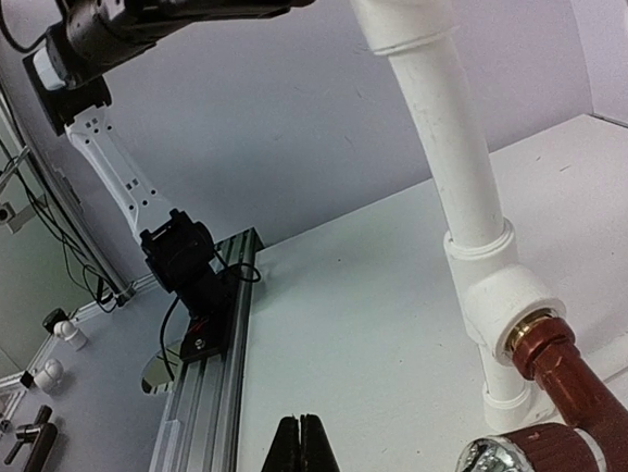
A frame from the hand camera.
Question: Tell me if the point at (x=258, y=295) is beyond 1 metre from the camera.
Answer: no

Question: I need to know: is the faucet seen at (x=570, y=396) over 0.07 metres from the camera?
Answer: yes

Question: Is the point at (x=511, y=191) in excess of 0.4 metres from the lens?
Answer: yes

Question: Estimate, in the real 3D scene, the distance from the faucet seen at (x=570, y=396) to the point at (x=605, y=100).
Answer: 0.747 metres

